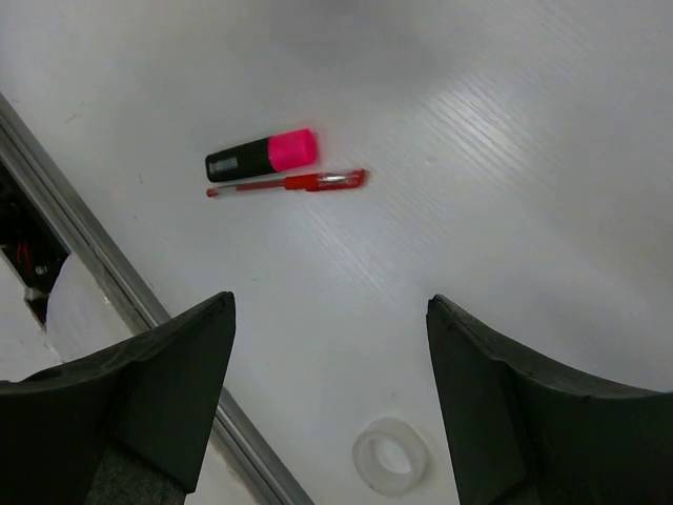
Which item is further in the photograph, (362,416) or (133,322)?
(133,322)

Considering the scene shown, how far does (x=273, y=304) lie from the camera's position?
13.50 inches

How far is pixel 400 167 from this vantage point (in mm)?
276

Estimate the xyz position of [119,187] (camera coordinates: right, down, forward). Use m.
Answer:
(-0.232, -0.063, 0.420)

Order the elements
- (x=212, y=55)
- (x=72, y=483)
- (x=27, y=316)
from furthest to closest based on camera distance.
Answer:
(x=27, y=316) → (x=212, y=55) → (x=72, y=483)

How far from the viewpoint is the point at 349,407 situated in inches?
12.61

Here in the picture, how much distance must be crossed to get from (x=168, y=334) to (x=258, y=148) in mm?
230

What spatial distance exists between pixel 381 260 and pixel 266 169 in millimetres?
111

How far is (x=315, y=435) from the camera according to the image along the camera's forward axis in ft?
1.12

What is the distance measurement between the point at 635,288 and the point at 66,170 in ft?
1.78

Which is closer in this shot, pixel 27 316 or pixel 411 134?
pixel 411 134

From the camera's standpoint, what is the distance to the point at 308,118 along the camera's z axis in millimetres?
304

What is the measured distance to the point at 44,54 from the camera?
0.45 metres

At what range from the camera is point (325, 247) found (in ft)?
1.02

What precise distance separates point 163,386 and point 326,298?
8.92 inches

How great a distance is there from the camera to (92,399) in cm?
6.7

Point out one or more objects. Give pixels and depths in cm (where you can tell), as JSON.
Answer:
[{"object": "metal rail", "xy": [100, 264], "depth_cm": 45.4}, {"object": "red pen", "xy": [289, 182], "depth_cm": 31.1}, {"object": "pink highlighter", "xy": [264, 155], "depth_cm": 30.7}, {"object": "clear tape ring", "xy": [391, 458]}]

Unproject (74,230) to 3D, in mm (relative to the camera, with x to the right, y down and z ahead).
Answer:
(-313, -21, 470)
